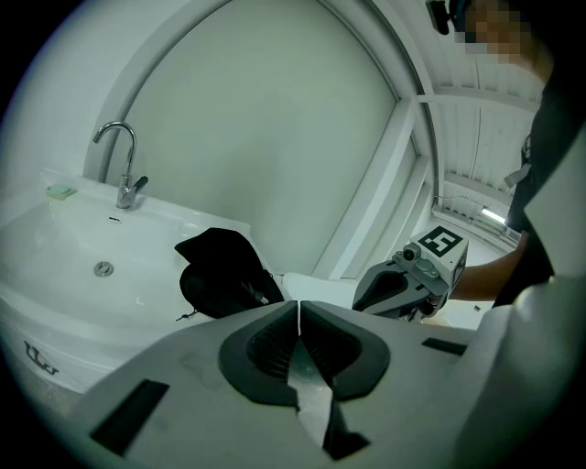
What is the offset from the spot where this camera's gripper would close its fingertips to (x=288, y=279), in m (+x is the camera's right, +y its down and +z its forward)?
(-0.037, 0.195, 0.613)

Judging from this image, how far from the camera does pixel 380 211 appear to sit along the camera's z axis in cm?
146.6

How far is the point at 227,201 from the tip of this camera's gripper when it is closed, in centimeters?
68.0

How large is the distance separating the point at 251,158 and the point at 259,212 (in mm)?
293

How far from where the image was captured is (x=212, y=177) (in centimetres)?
56.8

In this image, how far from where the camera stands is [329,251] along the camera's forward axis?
1.22 meters

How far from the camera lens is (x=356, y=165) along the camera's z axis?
99.6 centimetres

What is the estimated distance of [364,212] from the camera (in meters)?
1.05

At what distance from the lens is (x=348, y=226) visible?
1.13 meters

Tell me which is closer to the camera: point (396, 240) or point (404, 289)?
point (404, 289)

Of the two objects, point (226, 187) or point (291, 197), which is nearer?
point (226, 187)

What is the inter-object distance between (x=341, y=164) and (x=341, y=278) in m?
1.32

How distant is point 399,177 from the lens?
56.24 inches

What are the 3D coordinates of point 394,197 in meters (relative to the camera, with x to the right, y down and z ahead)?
(1.303, -0.477, 1.542)

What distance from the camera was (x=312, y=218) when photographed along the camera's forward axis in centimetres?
99.9

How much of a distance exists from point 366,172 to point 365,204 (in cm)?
30.4

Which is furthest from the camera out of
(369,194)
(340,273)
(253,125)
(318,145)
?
(340,273)

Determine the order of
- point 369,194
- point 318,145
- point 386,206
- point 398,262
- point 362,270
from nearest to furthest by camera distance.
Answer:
point 398,262, point 318,145, point 369,194, point 386,206, point 362,270

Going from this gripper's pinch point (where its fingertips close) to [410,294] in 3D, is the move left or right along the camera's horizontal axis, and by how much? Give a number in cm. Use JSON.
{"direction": "right", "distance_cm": 14.5}

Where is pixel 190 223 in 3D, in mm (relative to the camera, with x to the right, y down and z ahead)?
(-389, -38, 449)

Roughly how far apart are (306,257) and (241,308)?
3.149ft

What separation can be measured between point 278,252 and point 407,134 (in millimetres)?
1623

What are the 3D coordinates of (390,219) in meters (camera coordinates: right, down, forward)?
(1.363, -0.206, 1.721)

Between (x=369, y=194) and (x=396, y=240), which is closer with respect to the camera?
(x=369, y=194)

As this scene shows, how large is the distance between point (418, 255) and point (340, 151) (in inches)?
36.58

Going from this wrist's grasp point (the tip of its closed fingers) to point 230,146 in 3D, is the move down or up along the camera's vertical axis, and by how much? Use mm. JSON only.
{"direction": "up", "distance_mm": 461}

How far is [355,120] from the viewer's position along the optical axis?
79.7 cm
